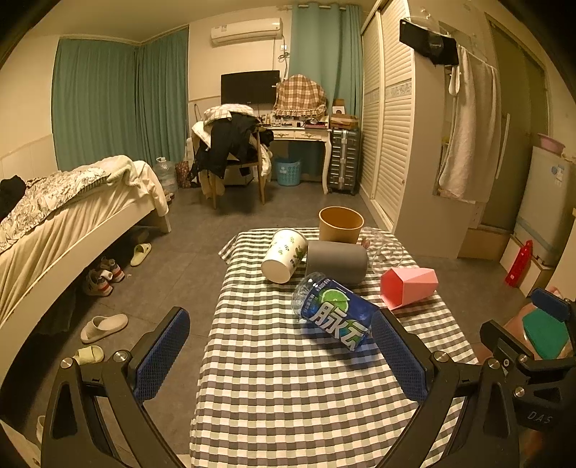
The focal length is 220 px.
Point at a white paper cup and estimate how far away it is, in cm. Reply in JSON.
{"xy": [288, 246], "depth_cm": 37.4}
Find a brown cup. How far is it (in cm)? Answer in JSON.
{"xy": [338, 231], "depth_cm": 37.8}
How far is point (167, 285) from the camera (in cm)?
110.4
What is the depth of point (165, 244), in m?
1.464
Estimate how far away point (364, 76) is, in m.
1.873
